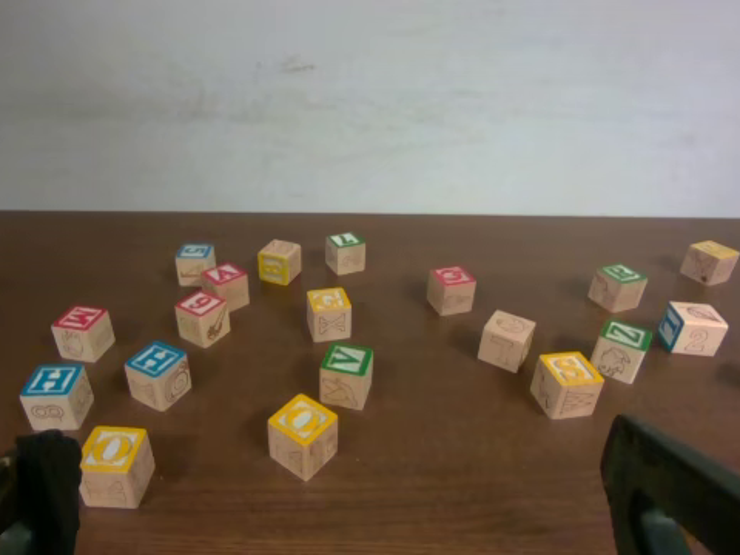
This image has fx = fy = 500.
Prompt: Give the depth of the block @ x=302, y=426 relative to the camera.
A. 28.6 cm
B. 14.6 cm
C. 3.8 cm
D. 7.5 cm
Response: A

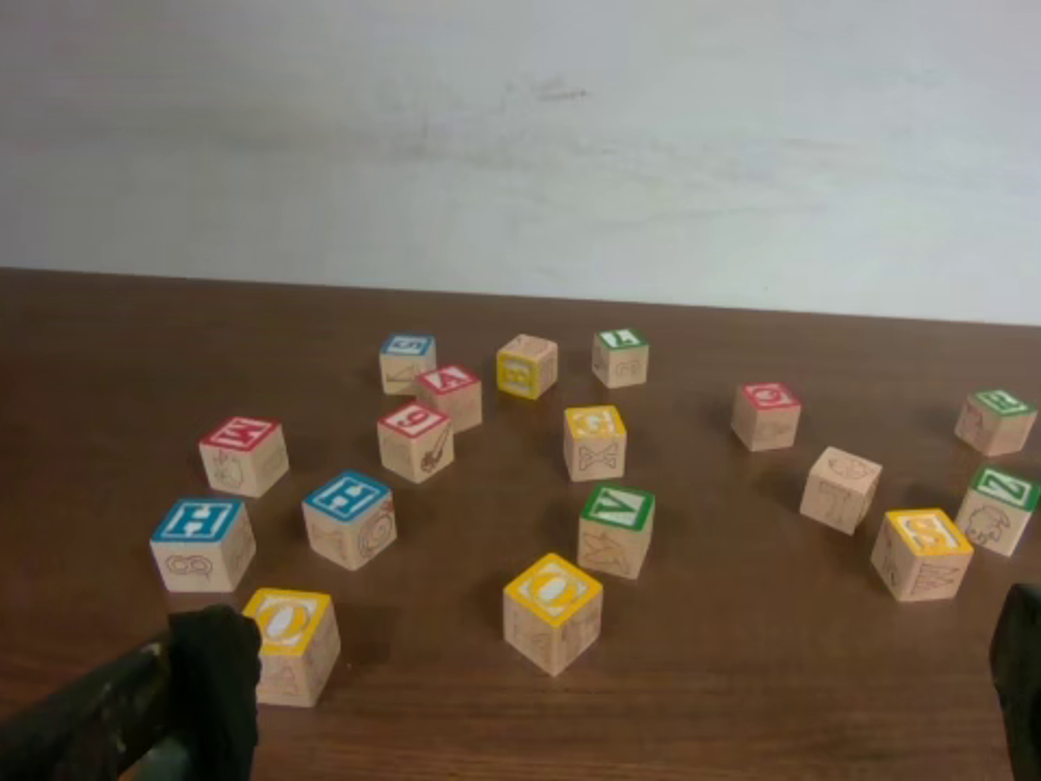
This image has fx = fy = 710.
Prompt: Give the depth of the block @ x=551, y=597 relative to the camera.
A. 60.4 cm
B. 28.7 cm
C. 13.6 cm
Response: B

